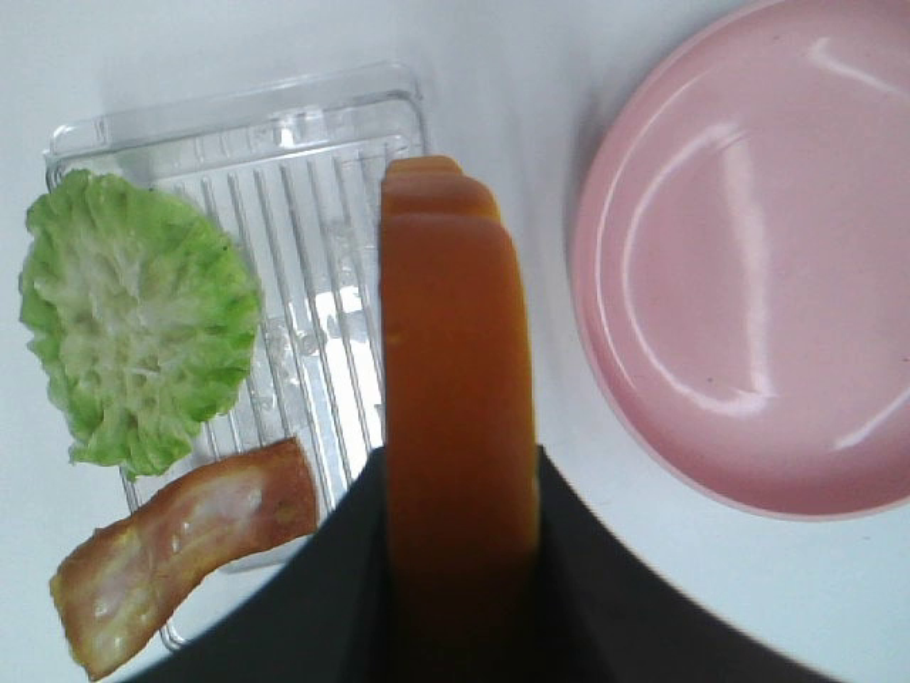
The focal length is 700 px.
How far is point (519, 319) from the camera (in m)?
0.083
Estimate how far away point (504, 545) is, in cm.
8.0
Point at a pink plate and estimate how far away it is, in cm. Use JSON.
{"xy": [740, 285], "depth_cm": 30.5}
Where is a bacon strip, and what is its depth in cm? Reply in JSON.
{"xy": [177, 548], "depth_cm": 27.9}
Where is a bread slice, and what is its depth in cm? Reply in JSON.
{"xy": [454, 342], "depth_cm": 8.0}
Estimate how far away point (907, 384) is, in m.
0.311
